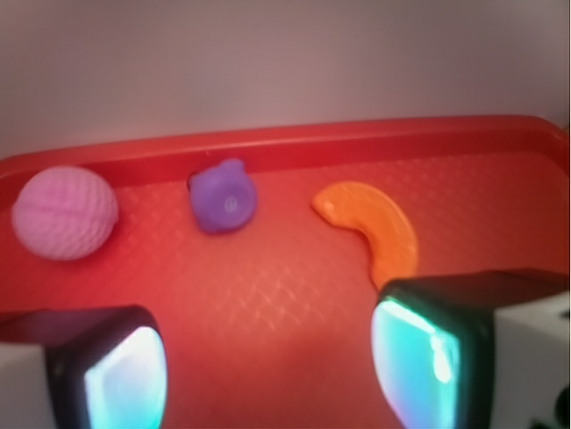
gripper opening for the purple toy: 31 millimeters.
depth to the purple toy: 134 millimeters.
